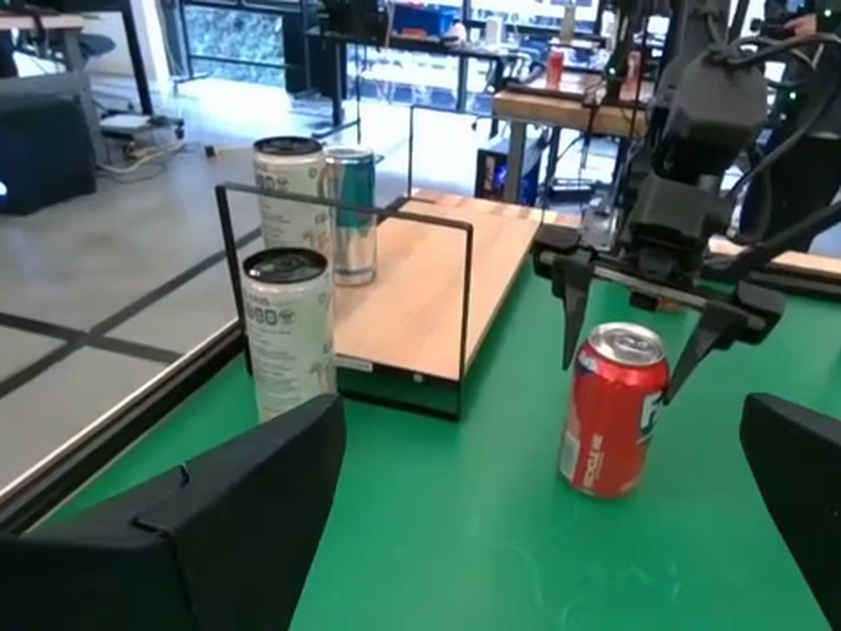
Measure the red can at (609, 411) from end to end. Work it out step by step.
Actual size ≈ 12.8 cm
Endpoints: (587, 491), (634, 324)
Apparent size = sqrt((634 - 587)^2 + (491 - 324)^2) = 173 px
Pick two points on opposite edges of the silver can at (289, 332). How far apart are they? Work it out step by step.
Actual size ≈ 5.4 cm
Endpoints: (247, 336), (331, 330)
Apparent size = sqrt((331 - 247)^2 + (336 - 330)^2) = 84 px
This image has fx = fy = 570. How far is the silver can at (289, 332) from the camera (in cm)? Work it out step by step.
Distance = focal length * actual size / apparent size = 570 * 5.4 / 84 = 36.6 cm
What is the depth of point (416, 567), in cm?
36.3
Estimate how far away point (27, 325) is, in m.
1.72
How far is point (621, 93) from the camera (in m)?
1.91
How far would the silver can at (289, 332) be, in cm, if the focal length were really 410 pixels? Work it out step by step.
Distance = focal length * actual size / apparent size = 410 * 5.4 / 84 = 26.4 cm
